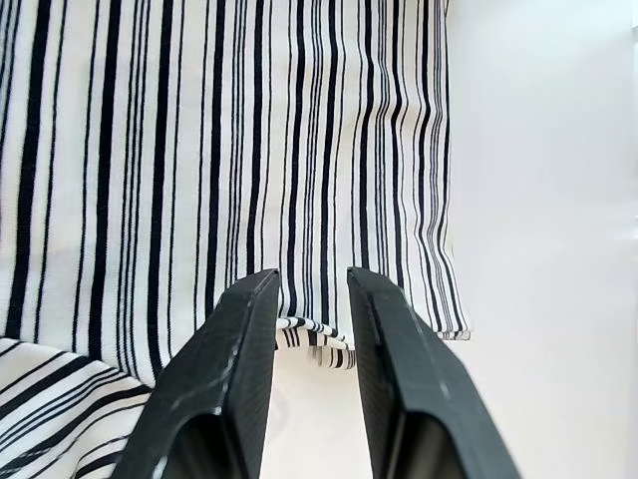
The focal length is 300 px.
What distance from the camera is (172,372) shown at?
5.8cm

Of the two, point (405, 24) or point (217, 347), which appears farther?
point (405, 24)

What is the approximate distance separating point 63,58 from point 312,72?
109 mm

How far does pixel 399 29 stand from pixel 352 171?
0.348ft

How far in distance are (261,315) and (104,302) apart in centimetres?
8.7

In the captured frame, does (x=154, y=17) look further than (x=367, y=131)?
No

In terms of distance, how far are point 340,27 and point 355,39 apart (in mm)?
11

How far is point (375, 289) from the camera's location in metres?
0.075

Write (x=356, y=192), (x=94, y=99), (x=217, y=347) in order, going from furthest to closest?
1. (x=356, y=192)
2. (x=94, y=99)
3. (x=217, y=347)

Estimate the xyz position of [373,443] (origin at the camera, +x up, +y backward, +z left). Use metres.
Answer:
(-0.042, -0.067, -0.012)

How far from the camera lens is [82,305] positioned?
119mm

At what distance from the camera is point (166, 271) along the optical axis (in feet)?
0.434

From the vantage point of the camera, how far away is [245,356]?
6.1 centimetres

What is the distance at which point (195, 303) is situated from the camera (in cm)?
13.6

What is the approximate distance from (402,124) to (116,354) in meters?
0.199

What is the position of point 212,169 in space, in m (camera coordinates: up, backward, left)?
(0.041, -0.142, 0.049)

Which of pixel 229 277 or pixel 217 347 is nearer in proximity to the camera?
pixel 217 347

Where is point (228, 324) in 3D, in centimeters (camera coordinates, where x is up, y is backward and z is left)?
(-1.5, -6.6, 1.9)

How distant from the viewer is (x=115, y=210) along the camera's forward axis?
0.412ft

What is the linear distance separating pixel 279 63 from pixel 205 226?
9.2 cm

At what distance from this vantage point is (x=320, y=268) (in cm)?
16.4

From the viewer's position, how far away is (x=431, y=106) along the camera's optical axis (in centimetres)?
20.8

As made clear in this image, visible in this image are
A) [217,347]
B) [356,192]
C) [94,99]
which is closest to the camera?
[217,347]
